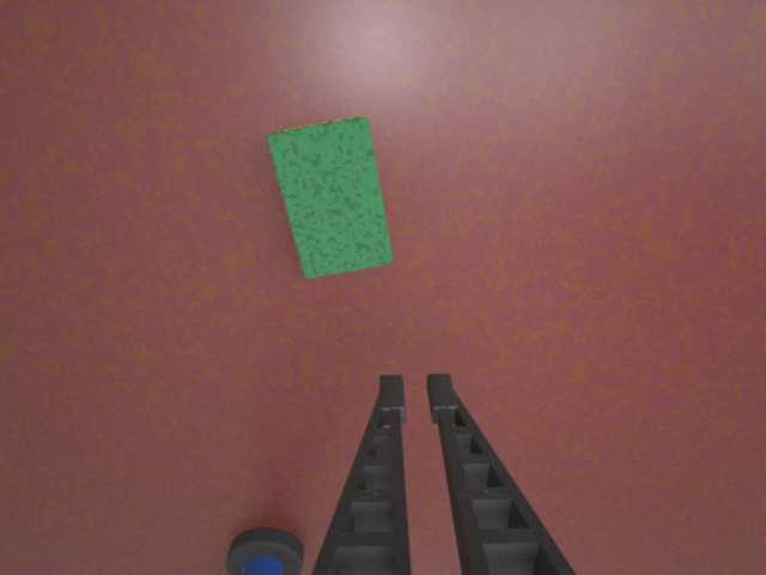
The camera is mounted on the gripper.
Lateral offset, tool tip to the sponge?
[a] 0.046m left [b] 0.046m right
a
Lateral offset, tool tip to the point at [72, 49]?
[a] 0.221m left [b] 0.221m right
a
Lateral offset, tool tip to the point at [226, 386]?
[a] 0.162m right [b] 0.162m left
b
Lateral offset, tool tip to the point at [351, 25]?
[a] 0.032m right [b] 0.032m left
b
From the camera, how far is the sponge?
[a] 0.291m [b] 0.154m [c] 1.036m [d] 0.549m
a
Based on the wrist camera, what up or down move of the end effector aligns it with the sponge?
[a] 0.027m up [b] 0.027m down
a
